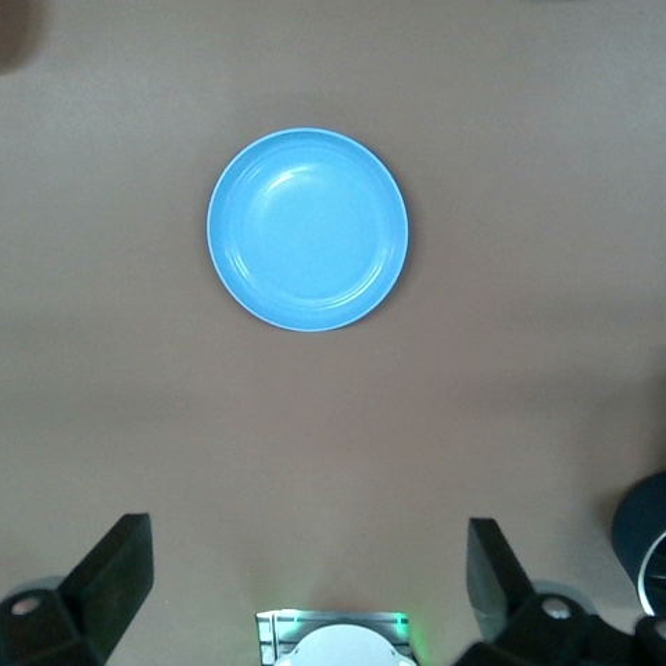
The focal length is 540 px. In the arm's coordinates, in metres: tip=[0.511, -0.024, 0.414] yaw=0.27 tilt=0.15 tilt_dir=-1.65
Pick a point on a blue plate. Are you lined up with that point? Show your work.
Blue plate: at (308, 221)
Spot straight below the gripper: (355, 292)
Offset right in the picture ≈ -0.047 m
Offset up in the picture ≈ 0.072 m
Picture right, in the arm's axes = (cos(yaw), sin(yaw)) = (cos(0.27), sin(0.27)) = (0.964, 0.267)
Picture up, in the arm's axes = (-sin(yaw), cos(yaw)) = (-0.267, 0.964)
Move = offset right × picture right + offset up × picture up = -0.047 × (0.964, 0.267) + 0.072 × (-0.267, 0.964) = (-0.065, 0.057) m
Target = tip + move = (0.511, -0.024) + (-0.065, 0.057) = (0.446, 0.033) m
Length of the move = √((-0.065)² + 0.057²) = 0.086 m
Lined up (within 0.02 m)? 0.086 ≥ 0.02, so no
